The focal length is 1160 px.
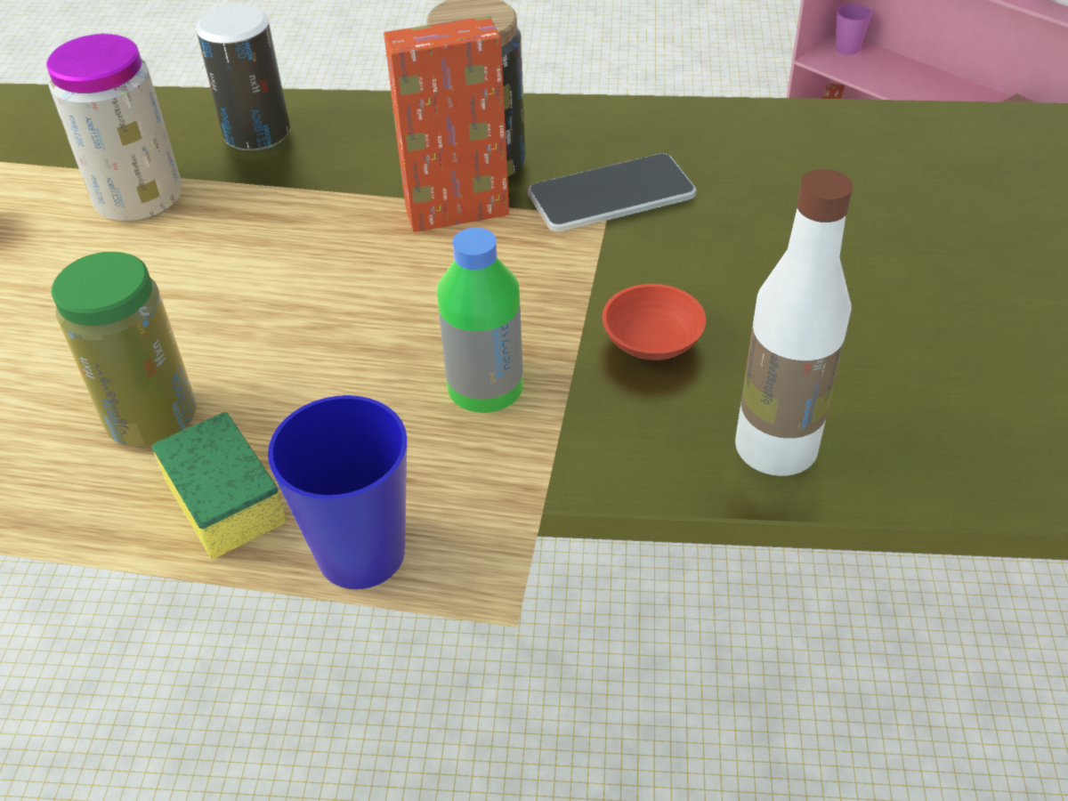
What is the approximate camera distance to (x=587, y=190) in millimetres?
1056

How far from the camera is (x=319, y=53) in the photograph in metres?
2.99

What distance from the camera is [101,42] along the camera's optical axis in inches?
38.81

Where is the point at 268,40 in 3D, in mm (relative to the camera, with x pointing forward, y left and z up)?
(1066, 244, 331)

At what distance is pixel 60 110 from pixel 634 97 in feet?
1.78

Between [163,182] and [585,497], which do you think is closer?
[585,497]

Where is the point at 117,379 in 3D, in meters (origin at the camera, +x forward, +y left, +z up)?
(0.804, 0.289, 0.015)

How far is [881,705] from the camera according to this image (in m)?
1.67

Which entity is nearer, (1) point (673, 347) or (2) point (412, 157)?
(1) point (673, 347)

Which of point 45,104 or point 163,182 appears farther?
point 45,104

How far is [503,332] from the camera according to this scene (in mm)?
826

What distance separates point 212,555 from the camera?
2.575 ft

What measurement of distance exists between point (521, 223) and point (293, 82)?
2.05m

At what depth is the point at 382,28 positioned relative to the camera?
3069 millimetres

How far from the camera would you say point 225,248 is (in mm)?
1023

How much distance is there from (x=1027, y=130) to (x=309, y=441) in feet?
2.56

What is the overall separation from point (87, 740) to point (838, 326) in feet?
4.46
